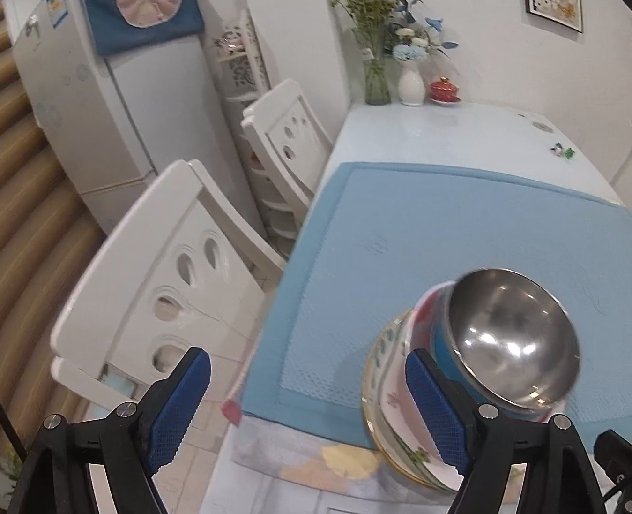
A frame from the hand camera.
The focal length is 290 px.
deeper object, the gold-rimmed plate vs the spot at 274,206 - the spot at 274,206
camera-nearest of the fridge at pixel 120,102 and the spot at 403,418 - the spot at 403,418
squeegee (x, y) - not visible
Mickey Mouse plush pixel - can't see any Mickey Mouse plush
